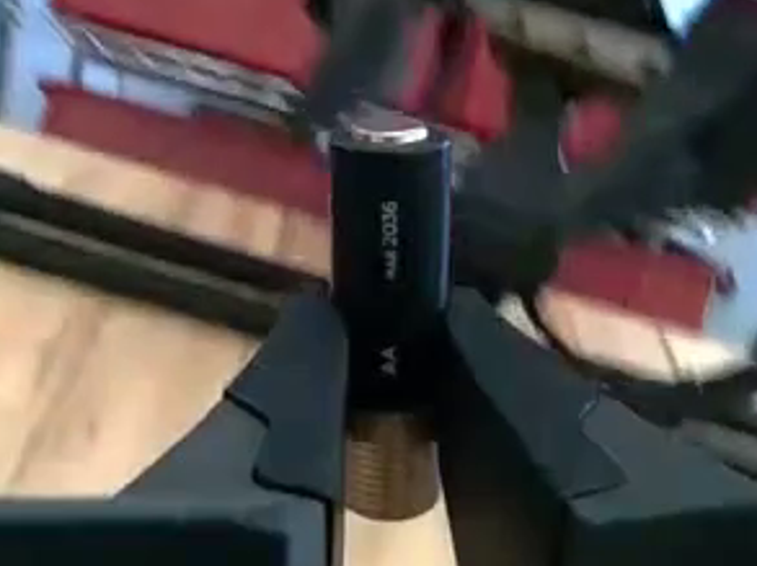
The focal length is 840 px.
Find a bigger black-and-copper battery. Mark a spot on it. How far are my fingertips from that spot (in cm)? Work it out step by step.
Where the fingertips would meet: pixel (394, 336), depth: about 11.0 cm
Bigger black-and-copper battery: pixel (394, 161), depth: about 9.1 cm
Ahead = object depth - fingertip depth = 9.1 - 11.0 = -1.9 cm
Right of the fingertips: about -0.2 cm
Down from the fingertips: about -2.2 cm
Straight-line distance = sqrt(ahead^2 + right^2 + down^2) = sqrt((-1.9)^2 + (-0.2)^2 + (-2.2)^2) = 2.9 cm
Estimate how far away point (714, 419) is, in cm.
58.1
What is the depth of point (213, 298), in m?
0.559
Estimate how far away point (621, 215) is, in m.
0.248
